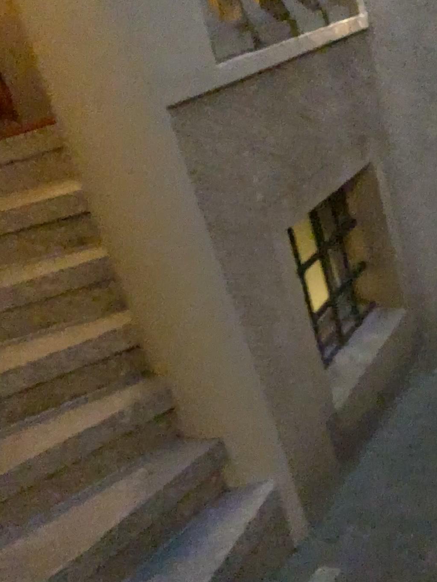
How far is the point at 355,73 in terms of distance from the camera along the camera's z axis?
111 inches

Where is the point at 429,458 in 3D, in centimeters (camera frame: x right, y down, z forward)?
(76, 60, 244)

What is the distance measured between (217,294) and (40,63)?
0.73 m

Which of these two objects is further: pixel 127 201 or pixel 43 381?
pixel 43 381

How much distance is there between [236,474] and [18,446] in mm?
623

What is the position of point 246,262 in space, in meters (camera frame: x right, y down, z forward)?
(0.08, -0.08, 2.06)

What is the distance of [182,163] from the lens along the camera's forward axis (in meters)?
1.82

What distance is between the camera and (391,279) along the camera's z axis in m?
3.01

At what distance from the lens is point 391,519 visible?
2131 millimetres

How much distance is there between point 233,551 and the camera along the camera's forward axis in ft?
6.12

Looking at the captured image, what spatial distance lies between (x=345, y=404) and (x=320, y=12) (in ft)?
4.97

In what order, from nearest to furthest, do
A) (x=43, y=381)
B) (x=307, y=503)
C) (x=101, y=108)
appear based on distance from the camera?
(x=101, y=108), (x=43, y=381), (x=307, y=503)

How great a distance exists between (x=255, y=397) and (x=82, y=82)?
38.8 inches

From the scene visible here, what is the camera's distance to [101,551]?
1739 millimetres

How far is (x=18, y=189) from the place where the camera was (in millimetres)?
2398

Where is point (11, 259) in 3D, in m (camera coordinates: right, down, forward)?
(-0.66, -0.10, 2.22)

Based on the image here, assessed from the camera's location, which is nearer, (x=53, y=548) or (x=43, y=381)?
(x=53, y=548)

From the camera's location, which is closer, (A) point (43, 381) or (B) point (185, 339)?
(B) point (185, 339)

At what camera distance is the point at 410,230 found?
3.31 m

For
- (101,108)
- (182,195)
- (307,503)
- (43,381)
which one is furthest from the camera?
(307,503)

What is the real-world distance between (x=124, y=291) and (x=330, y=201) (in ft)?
4.33

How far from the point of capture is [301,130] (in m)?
2.38

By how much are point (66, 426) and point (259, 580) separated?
0.72 meters
